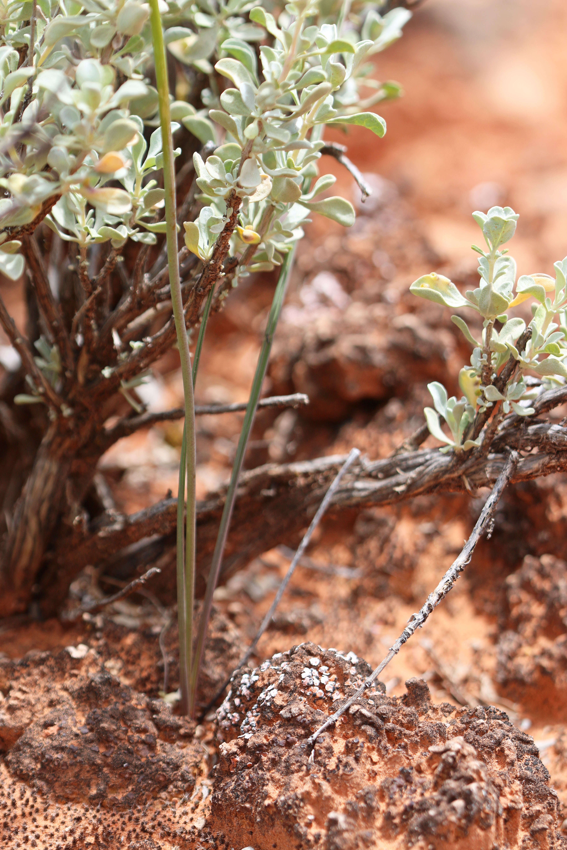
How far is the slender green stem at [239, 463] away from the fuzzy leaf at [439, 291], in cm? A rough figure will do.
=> about 7 cm
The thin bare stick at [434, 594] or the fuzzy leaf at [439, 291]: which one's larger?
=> the thin bare stick
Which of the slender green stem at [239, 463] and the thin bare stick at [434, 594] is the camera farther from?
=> the slender green stem
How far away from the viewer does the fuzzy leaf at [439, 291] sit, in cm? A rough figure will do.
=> about 18 cm
